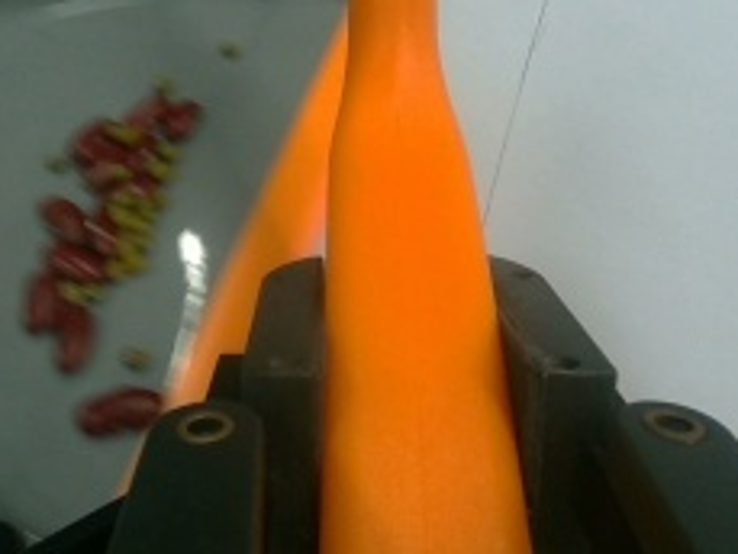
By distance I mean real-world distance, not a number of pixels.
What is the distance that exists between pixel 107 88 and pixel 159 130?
0.023 meters

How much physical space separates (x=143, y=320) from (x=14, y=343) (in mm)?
29

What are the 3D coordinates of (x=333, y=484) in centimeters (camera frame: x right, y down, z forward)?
(-0.4, 2.3, 7.8)

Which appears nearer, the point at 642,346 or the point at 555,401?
the point at 555,401

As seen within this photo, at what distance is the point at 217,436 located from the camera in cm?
6.9

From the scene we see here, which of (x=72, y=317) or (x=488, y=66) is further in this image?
(x=488, y=66)

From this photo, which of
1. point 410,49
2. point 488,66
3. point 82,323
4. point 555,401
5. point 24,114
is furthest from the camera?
point 488,66

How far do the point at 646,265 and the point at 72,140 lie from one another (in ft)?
0.511

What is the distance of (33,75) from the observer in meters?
0.199

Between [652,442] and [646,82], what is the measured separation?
17.6cm

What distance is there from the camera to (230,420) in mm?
72

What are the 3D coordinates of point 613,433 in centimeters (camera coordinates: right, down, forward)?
(2.5, 1.6, 7.3)

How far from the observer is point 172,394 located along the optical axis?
152 millimetres

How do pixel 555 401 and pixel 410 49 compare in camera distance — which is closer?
pixel 555 401

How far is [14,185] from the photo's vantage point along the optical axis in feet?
0.585

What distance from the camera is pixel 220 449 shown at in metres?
0.067

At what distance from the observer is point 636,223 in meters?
0.189

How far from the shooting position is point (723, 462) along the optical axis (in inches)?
2.64

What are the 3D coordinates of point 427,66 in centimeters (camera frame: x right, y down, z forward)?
(1.0, -3.7, 12.3)

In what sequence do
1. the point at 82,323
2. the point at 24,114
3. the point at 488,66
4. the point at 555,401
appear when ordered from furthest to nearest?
1. the point at 488,66
2. the point at 24,114
3. the point at 82,323
4. the point at 555,401

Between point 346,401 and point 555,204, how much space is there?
0.124m

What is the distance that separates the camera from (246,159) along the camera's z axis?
0.621 feet

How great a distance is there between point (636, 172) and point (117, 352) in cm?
14.5
